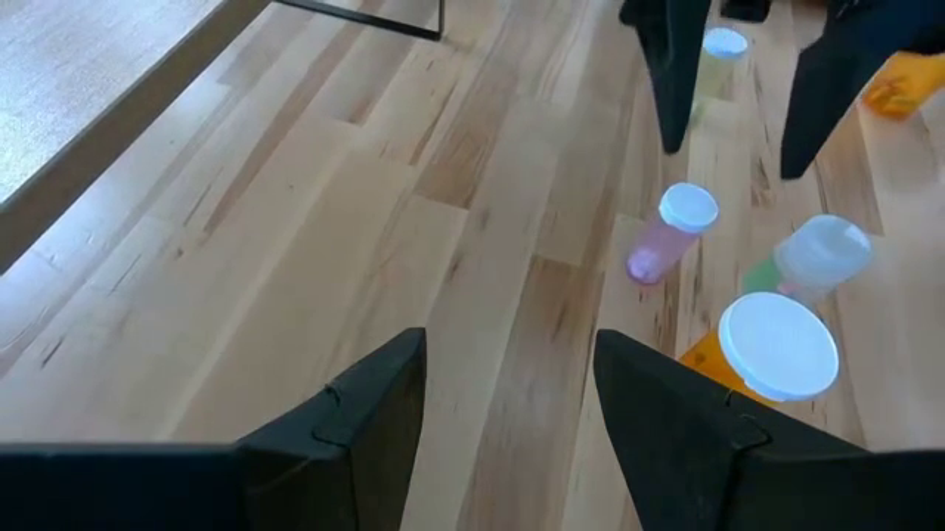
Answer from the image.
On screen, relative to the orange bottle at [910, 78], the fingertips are lower.
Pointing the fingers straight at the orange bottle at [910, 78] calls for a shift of 31.5 centimetres to the right and 6.9 centimetres up.
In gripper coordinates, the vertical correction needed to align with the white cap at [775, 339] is 3.6 centimetres down.
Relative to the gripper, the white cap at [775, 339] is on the right.
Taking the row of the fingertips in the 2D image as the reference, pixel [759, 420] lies below it.
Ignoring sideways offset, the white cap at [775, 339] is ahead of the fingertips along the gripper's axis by 7.3 centimetres.
